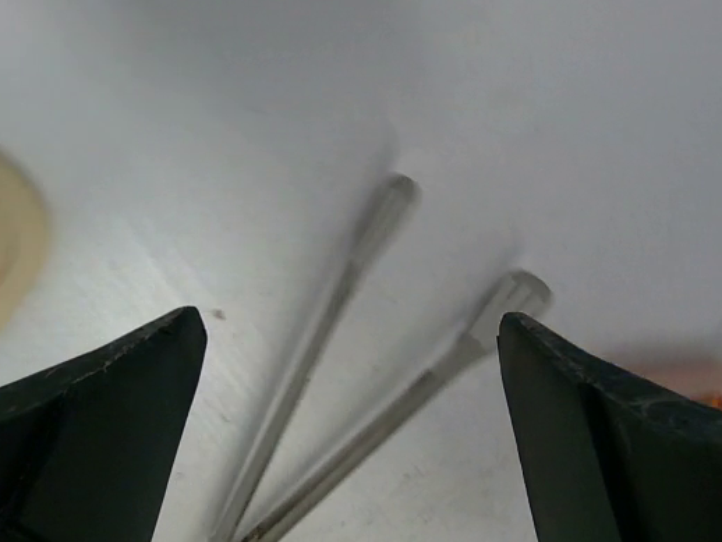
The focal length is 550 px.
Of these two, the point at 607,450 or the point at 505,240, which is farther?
the point at 505,240

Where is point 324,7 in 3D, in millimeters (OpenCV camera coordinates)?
(-17, -125, 256)

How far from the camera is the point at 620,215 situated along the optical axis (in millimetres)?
366

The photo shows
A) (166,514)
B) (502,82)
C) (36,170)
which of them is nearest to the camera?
(36,170)

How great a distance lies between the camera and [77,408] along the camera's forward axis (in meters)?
0.089

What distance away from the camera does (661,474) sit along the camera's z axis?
67mm

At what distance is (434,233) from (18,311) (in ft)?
0.720

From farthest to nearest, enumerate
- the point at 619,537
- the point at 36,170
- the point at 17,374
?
the point at 17,374 → the point at 36,170 → the point at 619,537

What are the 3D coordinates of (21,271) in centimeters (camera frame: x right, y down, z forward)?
(-15.5, 0.0, 24.9)

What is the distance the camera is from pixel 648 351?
429 millimetres

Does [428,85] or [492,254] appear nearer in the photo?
[428,85]

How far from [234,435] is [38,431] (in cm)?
26.1

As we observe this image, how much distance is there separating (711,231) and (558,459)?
0.380 metres

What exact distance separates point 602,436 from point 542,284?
295mm

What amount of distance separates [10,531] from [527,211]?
0.314 metres

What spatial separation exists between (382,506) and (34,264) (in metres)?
0.277

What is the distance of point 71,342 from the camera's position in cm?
27.4

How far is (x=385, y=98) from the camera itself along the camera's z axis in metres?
0.282

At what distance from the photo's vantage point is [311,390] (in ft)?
1.098

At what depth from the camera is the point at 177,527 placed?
0.338 m

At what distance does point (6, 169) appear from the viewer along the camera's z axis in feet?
0.762

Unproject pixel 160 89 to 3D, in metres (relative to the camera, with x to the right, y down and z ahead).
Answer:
(-0.090, -0.082, 0.246)
